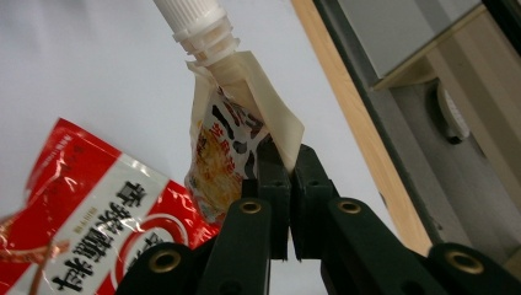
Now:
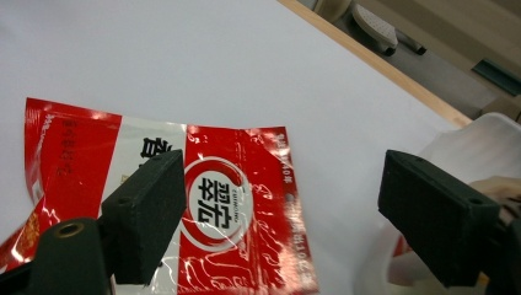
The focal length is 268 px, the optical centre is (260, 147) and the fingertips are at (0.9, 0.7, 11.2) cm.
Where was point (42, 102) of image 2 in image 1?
[68, 123]
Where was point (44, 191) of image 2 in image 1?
[28, 203]
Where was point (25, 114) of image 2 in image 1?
[53, 128]
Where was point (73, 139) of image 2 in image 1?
[72, 164]
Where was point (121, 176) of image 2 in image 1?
[90, 207]
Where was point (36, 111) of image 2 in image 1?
[61, 129]
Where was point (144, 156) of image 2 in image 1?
[118, 196]
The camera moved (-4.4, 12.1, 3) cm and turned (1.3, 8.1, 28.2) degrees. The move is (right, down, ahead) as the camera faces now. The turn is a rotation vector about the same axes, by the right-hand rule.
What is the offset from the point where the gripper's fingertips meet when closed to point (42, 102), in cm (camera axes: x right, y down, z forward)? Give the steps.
Same point in image 1: (68, 123)
Lens distortion: small
Corrected for the turn = (68, 123) rotated by (-1.3, -8.1, -28.2) degrees = (20, 241)
Disparity in y = 241 - 102 = 139 px
Pixels from centre = 241 - 147 = 94 px
Depth = (focal length * move down - pixels from centre * move ahead) / disparity = (268 * 12.1 - 94 * 3) / 139 = (3242.8 - 282) / 139 = 2960.8 / 139 = 21.3 cm
Right of the camera ~ -17.5 cm
Down from the camera ~ -3.6 cm
Offset = (right, down, depth) - fingertips = (-17.5, -3.6, 21.3) - (0.9, 0.7, 11.2) = (-18.4, -4.3, 10.1) cm
Between the fingers? no
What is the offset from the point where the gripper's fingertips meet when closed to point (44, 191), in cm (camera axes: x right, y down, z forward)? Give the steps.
Same point in image 1: (28, 203)
Lens distortion: small
Corrected for the turn = (28, 203) rotated by (-1.3, -8.1, -28.2) degrees = (18, 346)
Disparity in y = 346 - 191 = 155 px
Pixels from centre = 346 - 147 = 199 px
Depth = (focal length * move down - pixels from centre * move ahead) / disparity = (268 * 12.1 - 199 * 3) / 155 = (3242.8 - 597) / 155 = 2645.8 / 155 = 17.1 cm
Right of the camera = (x - centre x) * depth / focal length = (44 - 260) * 17.1 / 268 = -13.8 cm
Down from the camera = (y - centre y) * depth / focal length = (191 - 147) * 17.1 / 268 = 2.8 cm
Offset = (right, down, depth) - fingertips = (-13.8, 2.8, 17.1) - (0.9, 0.7, 11.2) = (-14.7, 2.1, 5.9) cm
Between the fingers? no
